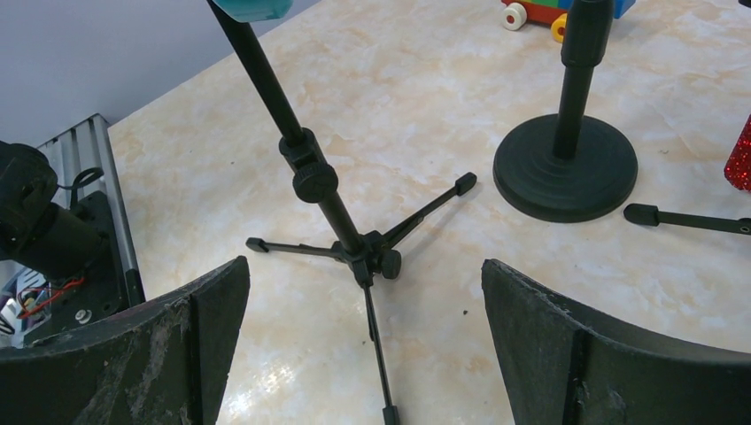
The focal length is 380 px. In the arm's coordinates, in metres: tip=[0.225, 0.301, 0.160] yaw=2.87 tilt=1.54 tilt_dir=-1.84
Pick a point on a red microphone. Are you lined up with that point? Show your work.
Red microphone: pixel (733, 173)
Where the gripper would land if lowered straight down: (422, 375)
Offset right in the picture ≈ 0.198 m
Offset up in the picture ≈ 0.078 m
Picture right, in the arm's axes = (cos(yaw), sin(yaw)) = (cos(2.87), sin(2.87)) = (-0.963, 0.268)
Picture up, in the arm's axes = (-sin(yaw), cos(yaw)) = (-0.268, -0.963)
Move = offset right × picture right + offset up × picture up = 0.198 × (-0.963, 0.268) + 0.078 × (-0.268, -0.963) = (-0.212, -0.022) m
Target = tip + move = (0.225, 0.301) + (-0.212, -0.022) = (0.013, 0.279) m
Length of the move = √((-0.212)² + (-0.022)²) = 0.213 m
Lined up (within 0.02 m)? 0.213 ≥ 0.02, so no
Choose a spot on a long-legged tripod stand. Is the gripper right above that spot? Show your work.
Long-legged tripod stand: pixel (371, 257)
Where the gripper would land if lowered straight down: (422, 375)
Offset right in the picture ≈ -0.024 m
Offset up in the picture ≈ 0.071 m
Picture right, in the arm's axes = (cos(yaw), sin(yaw)) = (cos(2.87), sin(2.87)) = (-0.963, 0.268)
Picture up, in the arm's axes = (-sin(yaw), cos(yaw)) = (-0.268, -0.963)
Move = offset right × picture right + offset up × picture up = -0.024 × (-0.963, 0.268) + 0.071 × (-0.268, -0.963) = (0.004, -0.075) m
Target = tip + move = (0.225, 0.301) + (0.004, -0.075) = (0.229, 0.226) m
Length of the move = √(0.004² + (-0.075)²) = 0.075 m
Lined up (within 0.02 m)? 0.075 ≥ 0.02, so no
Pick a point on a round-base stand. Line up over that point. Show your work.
Round-base stand: pixel (564, 190)
Where the gripper would land if lowered straight down: (422, 375)
Offset right in the picture ≈ 0.125 m
Offset up in the picture ≈ 0.123 m
Picture right, in the arm's axes = (cos(yaw), sin(yaw)) = (cos(2.87), sin(2.87)) = (-0.963, 0.268)
Picture up, in the arm's axes = (-sin(yaw), cos(yaw)) = (-0.268, -0.963)
Move = offset right × picture right + offset up × picture up = 0.125 × (-0.963, 0.268) + 0.123 × (-0.268, -0.963) = (-0.153, -0.085) m
Target = tip + move = (0.225, 0.301) + (-0.153, -0.085) = (0.072, 0.216) m
Length of the move = √((-0.153)² + (-0.085)²) = 0.175 m
Lined up already (within 0.02 m)? 0.175 ≥ 0.02, so no
